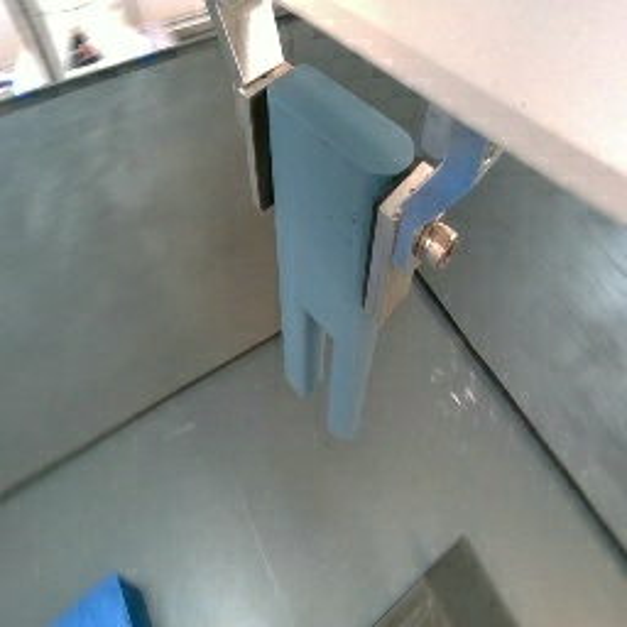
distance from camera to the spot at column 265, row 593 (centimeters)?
Approx. 29.0 cm
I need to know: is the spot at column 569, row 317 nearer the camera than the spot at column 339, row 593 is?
No
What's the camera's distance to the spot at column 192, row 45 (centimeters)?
Approx. 33.0 cm
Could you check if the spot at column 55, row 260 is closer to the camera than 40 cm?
Yes
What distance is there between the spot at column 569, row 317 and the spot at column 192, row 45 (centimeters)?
Approx. 38.0 cm
